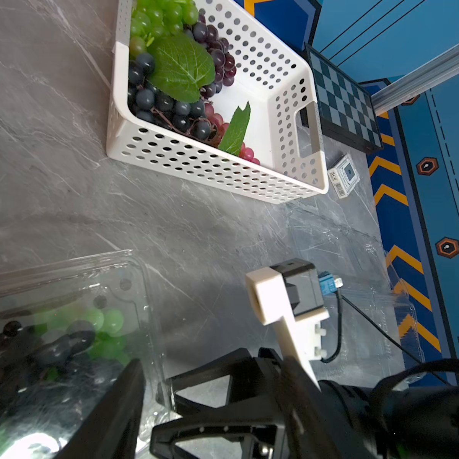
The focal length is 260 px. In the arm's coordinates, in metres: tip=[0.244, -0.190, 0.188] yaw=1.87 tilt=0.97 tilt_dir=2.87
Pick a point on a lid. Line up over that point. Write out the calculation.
Lid: pixel (14, 286)
Going straight down, the gripper lands at: (96, 338)
Gap right in the image ~ -0.063 m
Gap up in the image ~ 0.038 m
Image right, in the arm's axes = (cos(yaw), sin(yaw)) = (cos(1.87), sin(1.87)) = (-0.295, 0.956)
Image up, in the arm's axes = (-sin(yaw), cos(yaw)) = (-0.956, -0.295)
Move = gap right * image right + gap up * image up = -0.063 * (-0.295, 0.956) + 0.038 * (-0.956, -0.295) = (-0.018, -0.071) m
Target = tip + move = (0.244, -0.190) + (-0.018, -0.071) = (0.226, -0.261) m
Length of the move = sqrt((-0.018)**2 + (-0.071)**2) = 0.073 m
Lined up already (within 0.02 m)? 0.073 >= 0.02, so no
